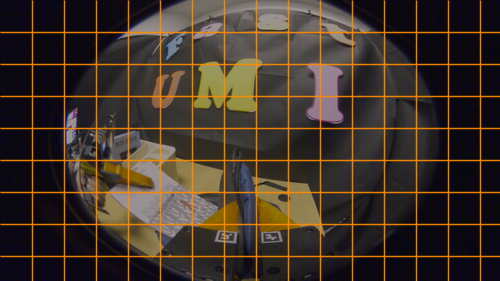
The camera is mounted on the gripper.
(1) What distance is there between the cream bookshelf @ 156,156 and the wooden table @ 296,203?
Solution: 60.4 cm
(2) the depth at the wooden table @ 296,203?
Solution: 44.4 cm
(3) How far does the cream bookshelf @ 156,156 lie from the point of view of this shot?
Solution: 36.5 cm
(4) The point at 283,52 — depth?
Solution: 42.1 cm
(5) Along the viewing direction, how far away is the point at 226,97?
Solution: 54.5 cm
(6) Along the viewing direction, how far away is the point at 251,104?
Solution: 52.2 cm
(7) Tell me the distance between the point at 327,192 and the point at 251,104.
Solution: 61.7 cm
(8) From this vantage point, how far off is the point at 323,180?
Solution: 51.4 cm
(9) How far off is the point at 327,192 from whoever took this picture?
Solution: 49.9 cm
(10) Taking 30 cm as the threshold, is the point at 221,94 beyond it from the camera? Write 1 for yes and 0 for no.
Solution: 1
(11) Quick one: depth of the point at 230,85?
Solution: 52.6 cm
